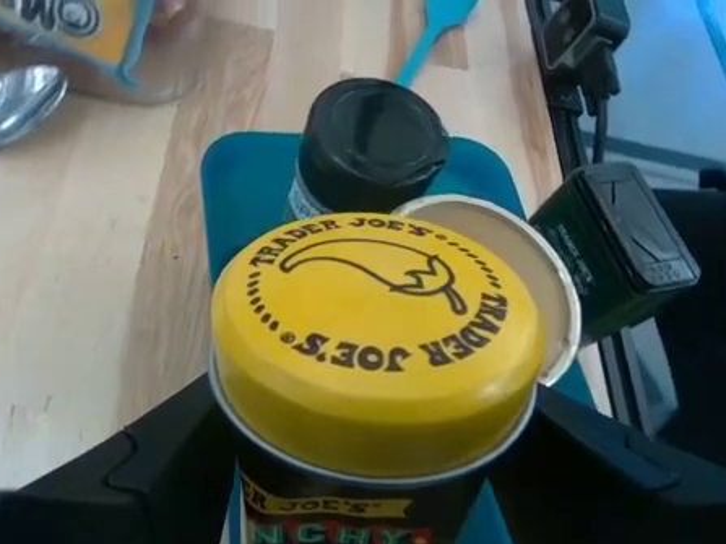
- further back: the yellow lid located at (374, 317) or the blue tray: the blue tray
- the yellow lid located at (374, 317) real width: 4.4 centimeters
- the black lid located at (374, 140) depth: 15.8 centimeters
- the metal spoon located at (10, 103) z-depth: 24.6 centimeters
